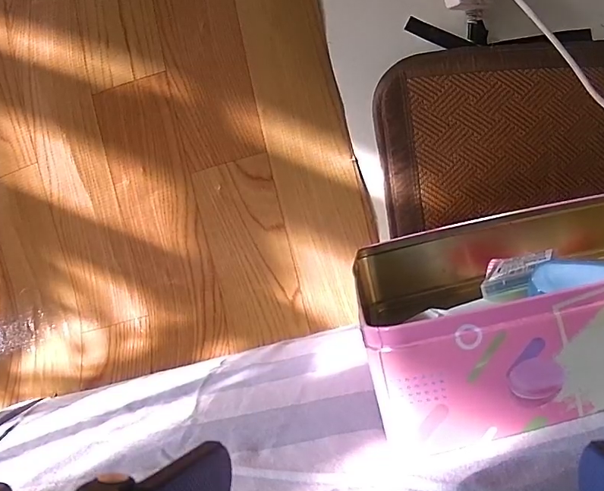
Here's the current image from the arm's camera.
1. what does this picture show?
an open pink tin with some items inside sits on a striped cloth, with a sunlit wood floor and a brown woven-patterned pad behind it.
2. For this image, is the camera closer to pixel 43,99 or not, when compared with pixel 539,470?
No
3. Is the pink tin @ 596,351 or pixel 167,450 the nearer one?
The pink tin @ 596,351
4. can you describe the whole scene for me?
sunlight falls in stripes across a wood floor and a pale striped cloth. an open pink tin holding a light blue item and a few other things is on the right, in front of a brown pad with a woven pattern. dark gripper parts poke in along the bottom edge, and a white cable runs across the top right.
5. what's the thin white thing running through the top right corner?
a white cable
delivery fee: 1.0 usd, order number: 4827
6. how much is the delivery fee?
the delivery fee is 1.0 usd.
